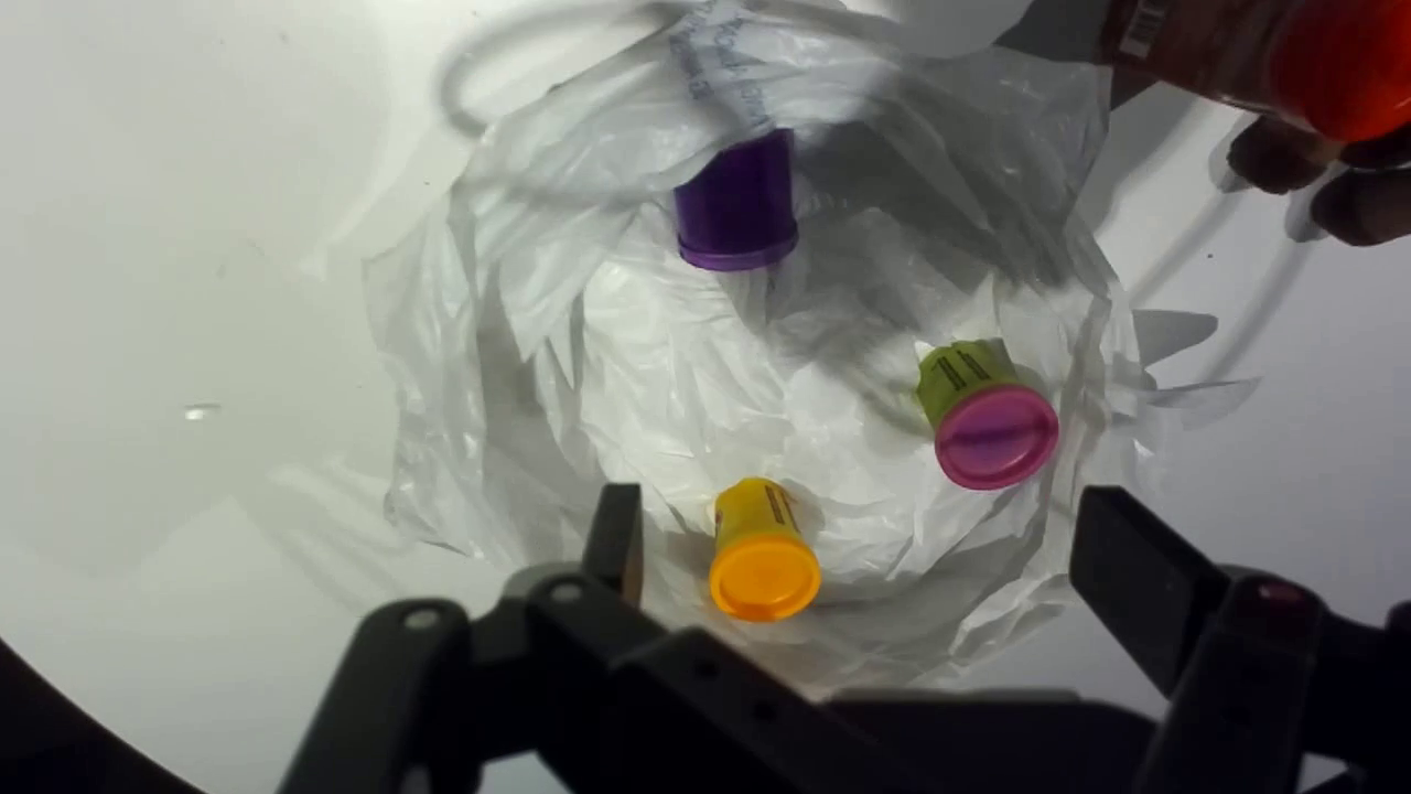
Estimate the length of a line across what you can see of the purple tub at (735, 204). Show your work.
Real size ≈ 4.3 cm
Opposite edges: (674, 203), (793, 198)
Size in pixels = √((793 - 674)² + (203 - 198)²) = 119 px
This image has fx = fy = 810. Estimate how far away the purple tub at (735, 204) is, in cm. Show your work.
Depth = focal length × real size / size in pixels = 810 × 4.3 / 119 = 29.3 cm
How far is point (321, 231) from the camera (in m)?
0.315
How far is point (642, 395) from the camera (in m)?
0.360
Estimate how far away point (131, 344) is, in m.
0.332
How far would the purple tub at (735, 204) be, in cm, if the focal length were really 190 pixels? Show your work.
Depth = focal length × real size / size in pixels = 190 × 4.3 / 119 = 6.9 cm
